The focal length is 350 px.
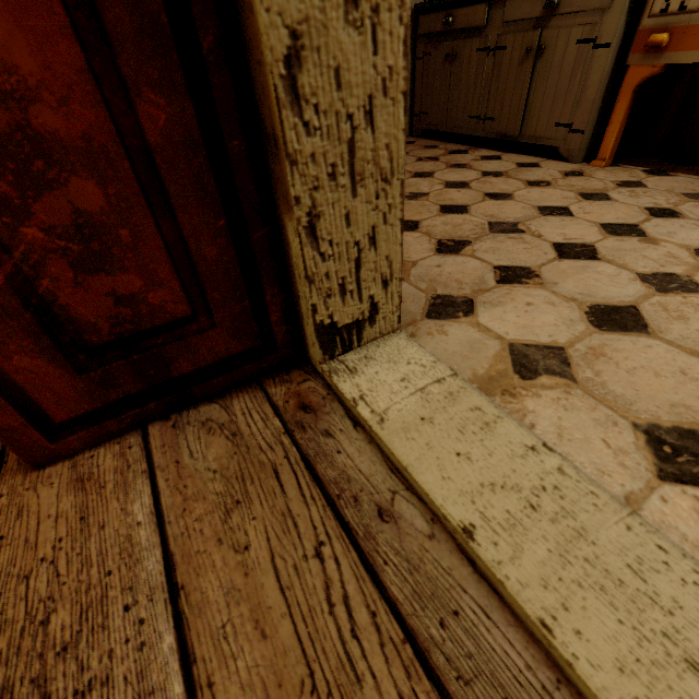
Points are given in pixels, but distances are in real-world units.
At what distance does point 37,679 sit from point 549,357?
3.21ft

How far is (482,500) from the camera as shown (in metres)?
0.52

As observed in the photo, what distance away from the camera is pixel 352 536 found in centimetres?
52

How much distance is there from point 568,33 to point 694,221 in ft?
4.12

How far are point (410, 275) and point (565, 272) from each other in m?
0.47

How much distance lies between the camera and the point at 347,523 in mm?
536

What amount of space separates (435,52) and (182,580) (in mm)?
3253

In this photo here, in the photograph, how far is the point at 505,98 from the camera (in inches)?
85.6

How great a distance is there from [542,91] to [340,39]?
2154 millimetres

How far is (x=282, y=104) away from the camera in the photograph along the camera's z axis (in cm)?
48

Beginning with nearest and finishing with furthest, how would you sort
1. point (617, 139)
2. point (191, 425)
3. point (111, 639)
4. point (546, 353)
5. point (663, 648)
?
1. point (663, 648)
2. point (111, 639)
3. point (191, 425)
4. point (546, 353)
5. point (617, 139)

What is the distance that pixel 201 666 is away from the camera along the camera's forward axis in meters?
0.42

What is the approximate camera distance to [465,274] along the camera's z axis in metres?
1.10

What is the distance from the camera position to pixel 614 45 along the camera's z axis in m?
1.67

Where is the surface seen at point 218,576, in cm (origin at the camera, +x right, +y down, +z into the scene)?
(-18, 32, 49)

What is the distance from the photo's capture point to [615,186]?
1651mm

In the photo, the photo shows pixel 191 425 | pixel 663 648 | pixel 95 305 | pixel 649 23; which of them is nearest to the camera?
pixel 663 648

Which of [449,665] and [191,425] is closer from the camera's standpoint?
[449,665]

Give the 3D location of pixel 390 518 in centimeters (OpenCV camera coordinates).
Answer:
(6, 26, 54)

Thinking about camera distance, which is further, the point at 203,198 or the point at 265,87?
the point at 203,198

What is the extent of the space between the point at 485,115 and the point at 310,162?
2.41 metres

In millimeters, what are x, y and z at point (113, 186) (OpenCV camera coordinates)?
(-333, -230, 492)

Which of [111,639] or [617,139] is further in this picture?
[617,139]
